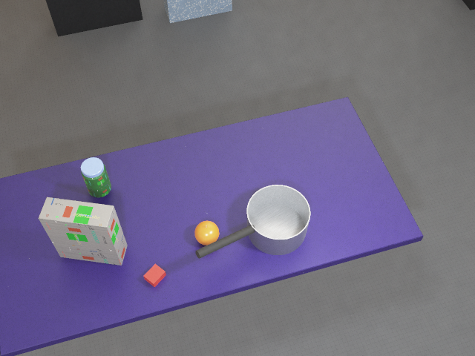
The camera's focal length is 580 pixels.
> dist the surface at 90,184 to the pot located at 272,220?
(A) 0.4ft (B) 1.7ft (C) 0.8ft
(B) 1.7ft
> Need depth of the pot located at 272,220 from the camera.
(A) 9.8ft (B) 5.3ft
(B) 5.3ft
> What distance is the jar located at 96,177 from the camera at?
(A) 2.6ft (B) 3.7ft (C) 5.2ft
(C) 5.2ft
> I'm trying to figure out if the box located at 84,231 or the surface at 310,101 is closer to the camera. Which?
(A) the surface at 310,101 (B) the box located at 84,231
(B) the box located at 84,231
